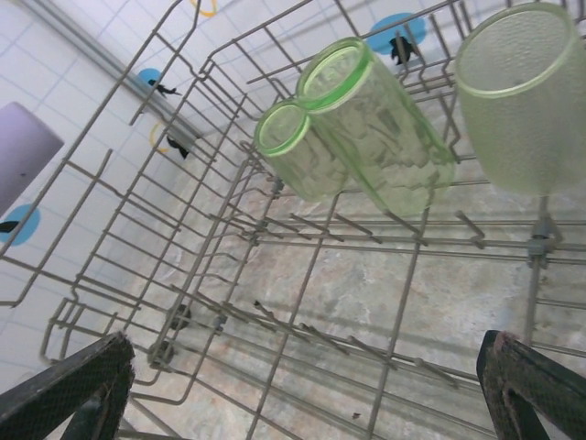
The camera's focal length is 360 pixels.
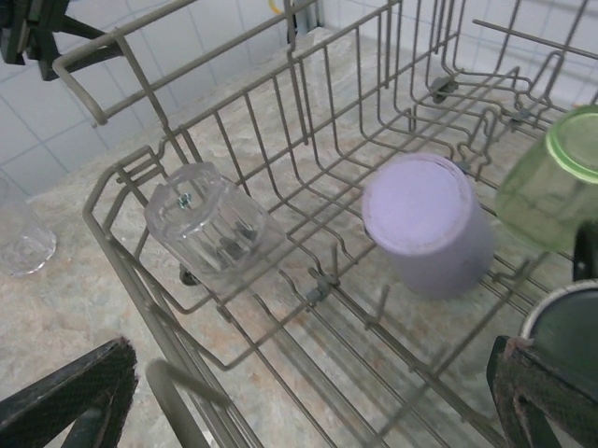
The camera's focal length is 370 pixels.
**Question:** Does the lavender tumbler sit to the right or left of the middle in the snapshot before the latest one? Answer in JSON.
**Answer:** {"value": "left"}

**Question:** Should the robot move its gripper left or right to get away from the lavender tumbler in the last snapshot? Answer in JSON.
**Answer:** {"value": "left"}

